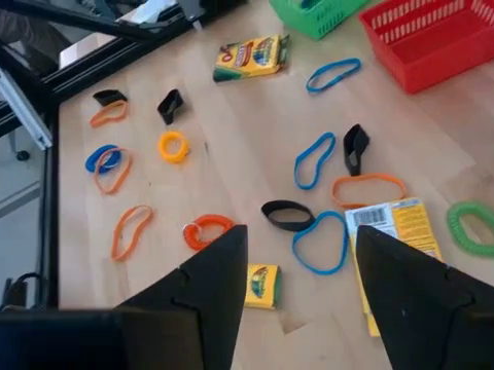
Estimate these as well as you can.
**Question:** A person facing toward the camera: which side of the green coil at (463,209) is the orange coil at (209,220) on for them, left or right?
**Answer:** Right

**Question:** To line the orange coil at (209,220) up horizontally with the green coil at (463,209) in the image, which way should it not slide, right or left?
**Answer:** Left

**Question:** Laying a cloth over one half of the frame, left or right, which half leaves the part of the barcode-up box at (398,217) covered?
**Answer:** Right

